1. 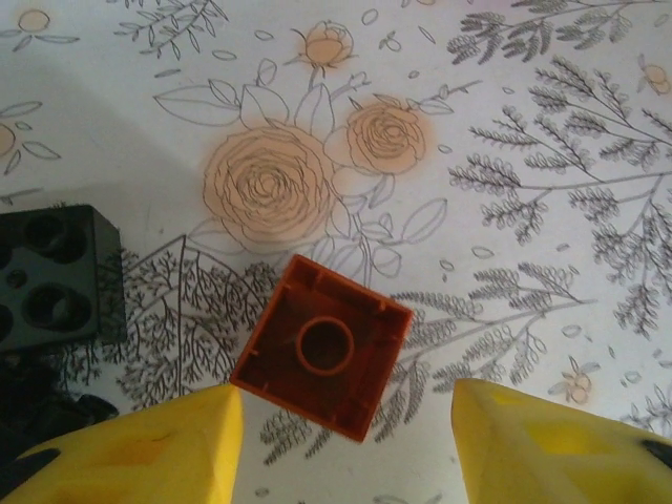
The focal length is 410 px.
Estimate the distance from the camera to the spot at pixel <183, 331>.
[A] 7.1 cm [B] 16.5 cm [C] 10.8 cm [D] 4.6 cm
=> [C] 10.8 cm
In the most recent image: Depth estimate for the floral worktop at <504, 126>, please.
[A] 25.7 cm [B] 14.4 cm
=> [B] 14.4 cm
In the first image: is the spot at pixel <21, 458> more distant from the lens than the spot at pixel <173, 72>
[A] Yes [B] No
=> [B] No
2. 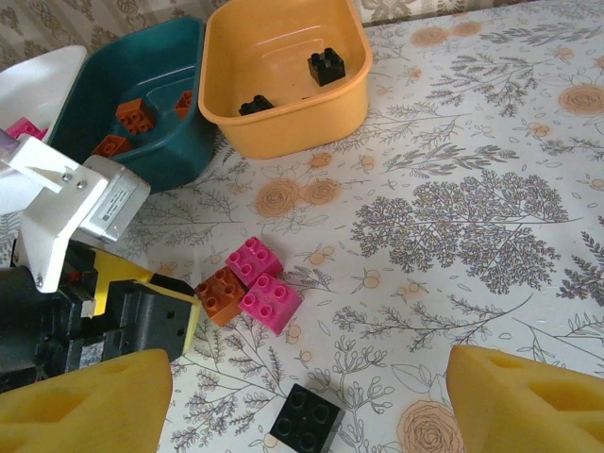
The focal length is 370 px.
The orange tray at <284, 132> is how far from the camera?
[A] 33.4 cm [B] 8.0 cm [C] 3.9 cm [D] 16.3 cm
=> [A] 33.4 cm
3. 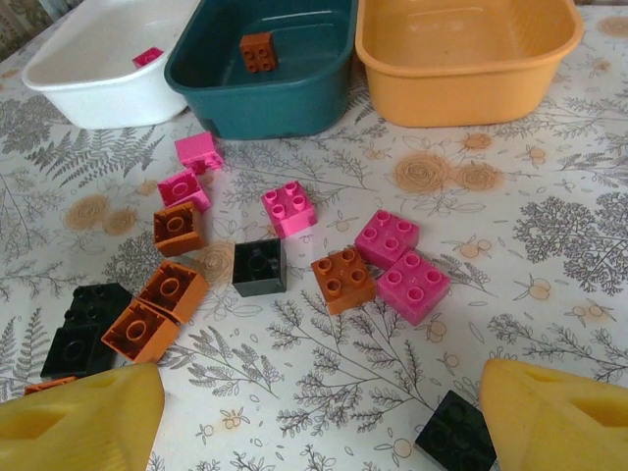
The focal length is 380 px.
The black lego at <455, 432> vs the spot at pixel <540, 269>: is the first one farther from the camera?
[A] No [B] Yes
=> [A] No
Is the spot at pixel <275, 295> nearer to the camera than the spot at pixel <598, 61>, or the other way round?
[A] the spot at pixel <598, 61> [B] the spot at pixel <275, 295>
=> [B] the spot at pixel <275, 295>
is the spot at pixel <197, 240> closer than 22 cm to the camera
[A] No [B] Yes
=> [A] No
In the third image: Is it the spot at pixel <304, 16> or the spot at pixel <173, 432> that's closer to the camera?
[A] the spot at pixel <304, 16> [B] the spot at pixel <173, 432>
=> [B] the spot at pixel <173, 432>
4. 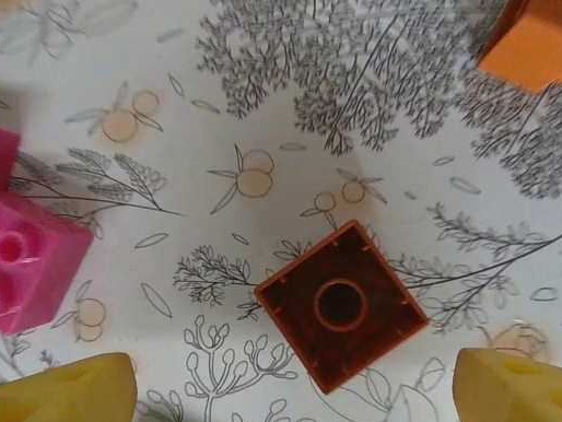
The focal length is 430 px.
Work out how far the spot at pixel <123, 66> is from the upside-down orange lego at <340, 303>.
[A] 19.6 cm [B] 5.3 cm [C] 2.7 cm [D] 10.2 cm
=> [D] 10.2 cm
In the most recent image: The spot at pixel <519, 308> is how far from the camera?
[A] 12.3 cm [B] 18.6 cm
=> [A] 12.3 cm
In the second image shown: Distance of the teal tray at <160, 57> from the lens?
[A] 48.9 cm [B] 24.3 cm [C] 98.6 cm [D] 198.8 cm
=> [A] 48.9 cm
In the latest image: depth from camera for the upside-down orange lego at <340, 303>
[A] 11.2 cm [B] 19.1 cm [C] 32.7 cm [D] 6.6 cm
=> [A] 11.2 cm
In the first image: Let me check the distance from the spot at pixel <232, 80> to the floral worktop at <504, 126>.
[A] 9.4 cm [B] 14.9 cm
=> [A] 9.4 cm
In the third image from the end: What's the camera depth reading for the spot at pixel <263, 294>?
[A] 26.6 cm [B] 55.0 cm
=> [A] 26.6 cm
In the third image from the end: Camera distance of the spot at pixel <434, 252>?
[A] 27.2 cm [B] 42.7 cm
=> [A] 27.2 cm
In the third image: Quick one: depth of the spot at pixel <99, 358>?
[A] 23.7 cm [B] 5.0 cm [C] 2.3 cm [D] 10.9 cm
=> [A] 23.7 cm
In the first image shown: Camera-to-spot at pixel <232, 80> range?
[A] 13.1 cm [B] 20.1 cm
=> [A] 13.1 cm
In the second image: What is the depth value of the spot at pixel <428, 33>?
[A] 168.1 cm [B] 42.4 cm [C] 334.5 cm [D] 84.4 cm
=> [B] 42.4 cm
